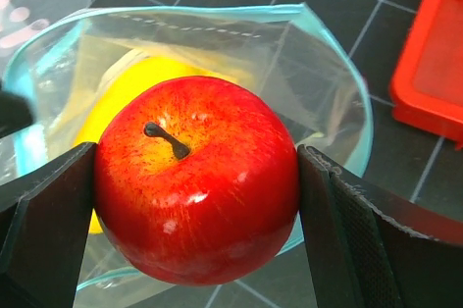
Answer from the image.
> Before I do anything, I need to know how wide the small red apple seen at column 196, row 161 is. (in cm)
6.9
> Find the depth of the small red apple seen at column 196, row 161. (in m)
0.121
